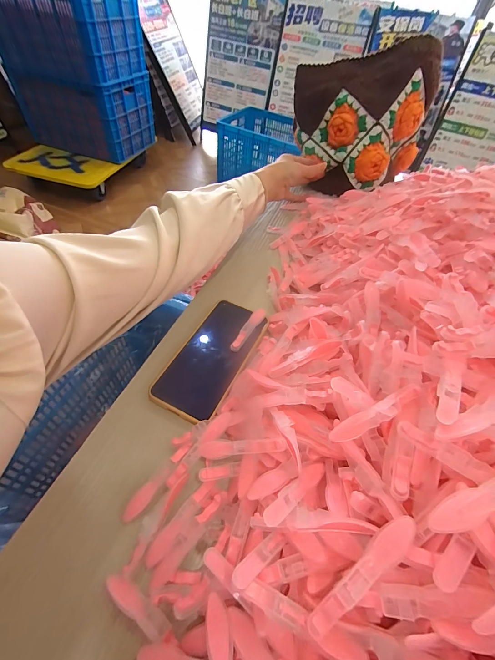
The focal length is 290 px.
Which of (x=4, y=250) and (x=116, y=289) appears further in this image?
(x=116, y=289)

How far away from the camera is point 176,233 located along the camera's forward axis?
31.8cm

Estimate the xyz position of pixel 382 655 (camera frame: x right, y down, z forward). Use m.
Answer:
(0.070, 0.169, 0.151)

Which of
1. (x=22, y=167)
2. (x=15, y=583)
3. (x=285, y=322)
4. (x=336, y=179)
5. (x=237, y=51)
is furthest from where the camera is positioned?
(x=237, y=51)

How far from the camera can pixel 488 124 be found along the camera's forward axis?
5.308 feet

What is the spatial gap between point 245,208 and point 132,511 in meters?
0.375

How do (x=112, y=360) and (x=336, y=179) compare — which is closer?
(x=336, y=179)

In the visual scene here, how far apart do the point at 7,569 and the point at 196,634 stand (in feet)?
0.487

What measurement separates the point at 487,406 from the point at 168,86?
9.169ft

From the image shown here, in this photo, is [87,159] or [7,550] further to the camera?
[87,159]

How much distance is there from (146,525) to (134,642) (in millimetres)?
66

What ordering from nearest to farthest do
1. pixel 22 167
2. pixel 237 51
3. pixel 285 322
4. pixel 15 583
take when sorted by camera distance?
pixel 15 583 < pixel 285 322 < pixel 22 167 < pixel 237 51

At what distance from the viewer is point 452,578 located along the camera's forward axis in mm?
150

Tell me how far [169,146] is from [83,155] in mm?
721

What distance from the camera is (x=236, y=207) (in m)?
0.390

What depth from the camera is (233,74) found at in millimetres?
2127

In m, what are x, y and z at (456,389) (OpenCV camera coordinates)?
(0.139, 0.040, 0.193)

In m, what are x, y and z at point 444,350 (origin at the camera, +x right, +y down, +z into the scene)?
(0.146, 0.015, 0.216)

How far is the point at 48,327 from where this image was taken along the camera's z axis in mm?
239

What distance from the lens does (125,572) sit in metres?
0.216

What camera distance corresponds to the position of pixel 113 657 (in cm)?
19.3

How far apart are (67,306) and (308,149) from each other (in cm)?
54.6

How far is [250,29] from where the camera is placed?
76.97 inches
